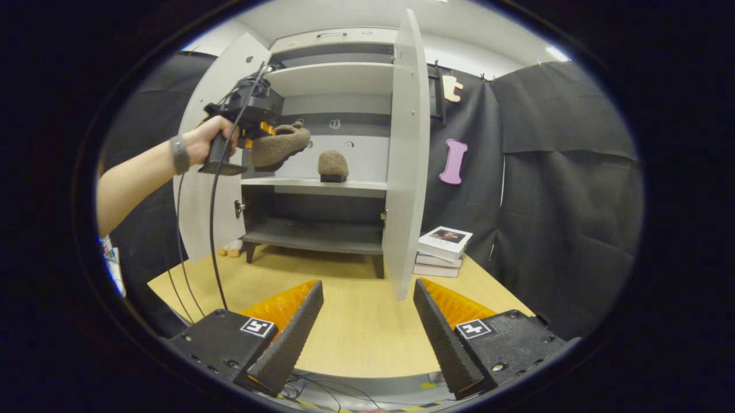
Is the shoe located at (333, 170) over 10 centimetres wide?
Answer:
no
How far should the small book located at (422, 270) move left/right, up/down and forward/back, in the camera's frame, to reach where the shoe located at (333, 170) is? (Unit: centimetres)
Answer:
27.5 left, 35.1 up, 18.2 back
